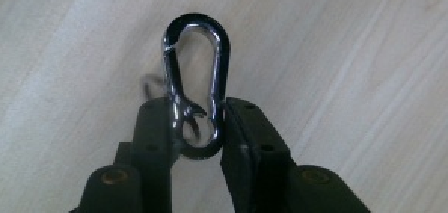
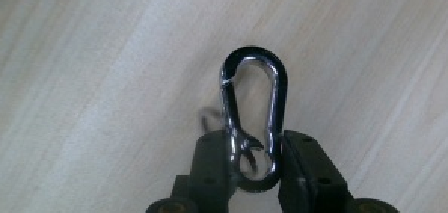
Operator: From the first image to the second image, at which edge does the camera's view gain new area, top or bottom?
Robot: top
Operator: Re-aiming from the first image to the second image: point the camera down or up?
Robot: up
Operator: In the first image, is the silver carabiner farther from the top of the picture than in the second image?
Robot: no
